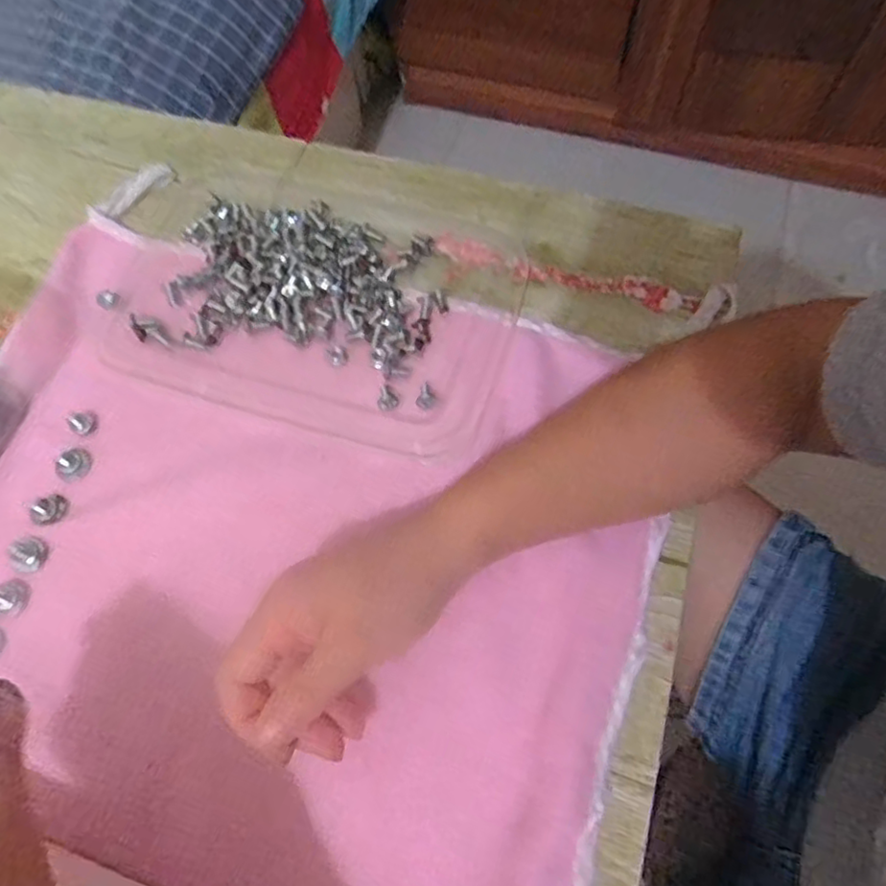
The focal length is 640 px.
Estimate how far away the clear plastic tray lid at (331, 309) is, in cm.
38.2
